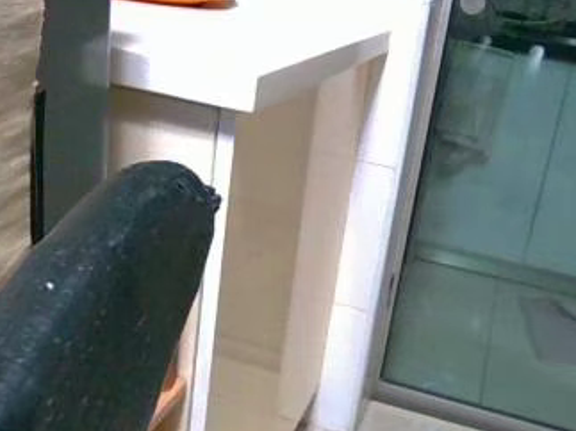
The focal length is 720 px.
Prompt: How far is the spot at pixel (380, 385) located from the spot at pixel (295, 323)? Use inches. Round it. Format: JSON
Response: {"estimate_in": 17}

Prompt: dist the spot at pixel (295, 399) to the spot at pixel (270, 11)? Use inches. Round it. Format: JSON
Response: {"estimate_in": 23}

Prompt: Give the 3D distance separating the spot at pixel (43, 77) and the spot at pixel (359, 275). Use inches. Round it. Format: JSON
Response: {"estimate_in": 31}

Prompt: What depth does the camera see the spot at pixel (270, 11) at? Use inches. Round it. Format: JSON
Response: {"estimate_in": 41}

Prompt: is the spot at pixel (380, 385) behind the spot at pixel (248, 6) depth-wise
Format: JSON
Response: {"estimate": true}

